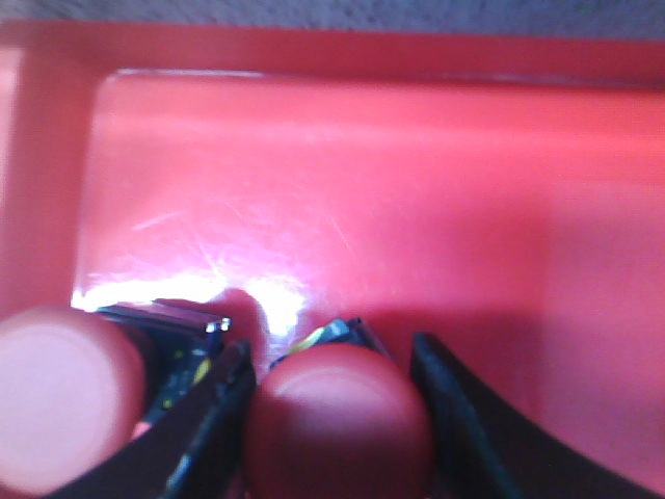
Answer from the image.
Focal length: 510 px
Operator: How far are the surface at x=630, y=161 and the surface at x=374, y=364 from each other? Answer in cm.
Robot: approx 13 cm
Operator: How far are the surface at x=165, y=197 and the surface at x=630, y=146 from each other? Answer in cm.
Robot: approx 16 cm
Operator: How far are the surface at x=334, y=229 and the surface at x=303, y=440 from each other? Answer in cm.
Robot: approx 10 cm
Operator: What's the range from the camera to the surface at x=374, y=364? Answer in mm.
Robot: Its depth is about 94 mm.
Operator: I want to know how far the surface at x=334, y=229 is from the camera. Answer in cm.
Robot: 18 cm.
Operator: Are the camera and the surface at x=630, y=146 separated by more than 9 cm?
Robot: yes
